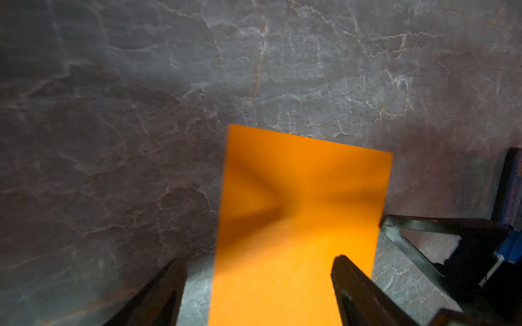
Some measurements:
Sideways adjustment for the paper at (303, 195) (millimetres)?
right 30 mm
How far is it, along the gripper's heading, from the fingertips to the paper at (303, 195) (millimetres)?
approx. 39 mm
wrist view, how much up or down to line the jaws with the paper at (303, 195) (millimetres)?
up 13 mm
